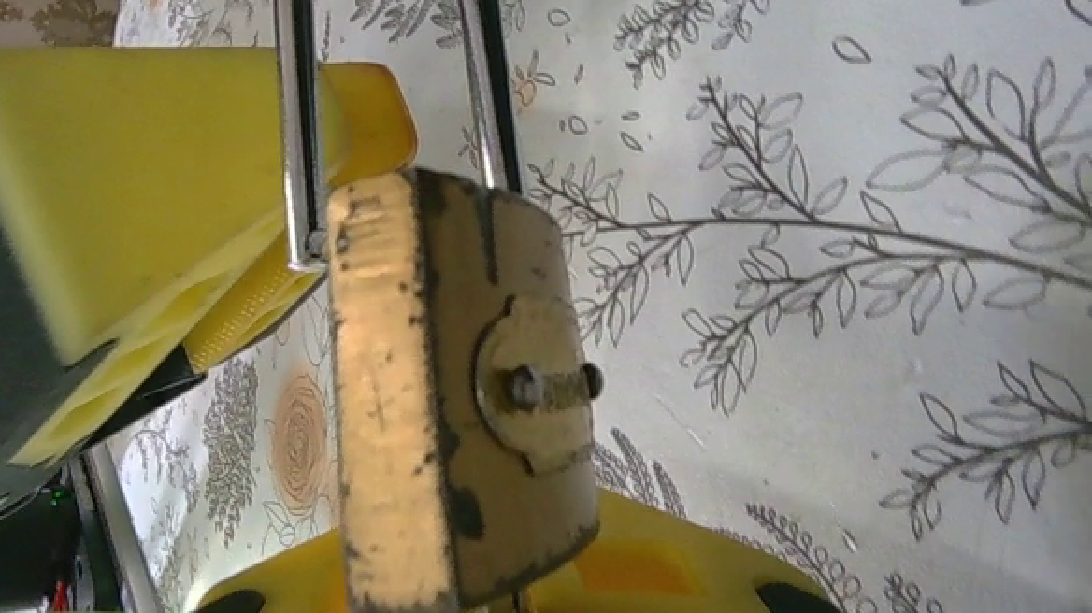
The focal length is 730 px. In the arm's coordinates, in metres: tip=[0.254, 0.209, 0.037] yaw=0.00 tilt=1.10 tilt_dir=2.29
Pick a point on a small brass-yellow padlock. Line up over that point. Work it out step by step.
Small brass-yellow padlock: pixel (457, 397)
Where the gripper would land: (647, 494)
Error right in the picture ~ 0.038 m, after correcting for the viewing angle (in raw pixels, the point is left of the landing spot)
Error up in the picture ~ 0.010 m
Picture right, in the arm's axes = (cos(yaw), sin(yaw)) = (cos(0.00), sin(0.00)) = (1.000, 0.000)
Picture up, in the arm's axes = (-sin(yaw), cos(yaw)) = (0.000, 1.000)
Move = error right * picture right + error up * picture up = 0.038 * (1.000, 0.000) + 0.010 * (0.000, 1.000) = (0.038, 0.010) m
New position = tip + move = (0.254, 0.209) + (0.038, 0.010) = (0.292, 0.219) m
Distance to move = sqrt(0.038**2 + 0.010**2) = 0.039 m
Lined up before the move (within 0.02 m)? 0.039 >= 0.02, so no
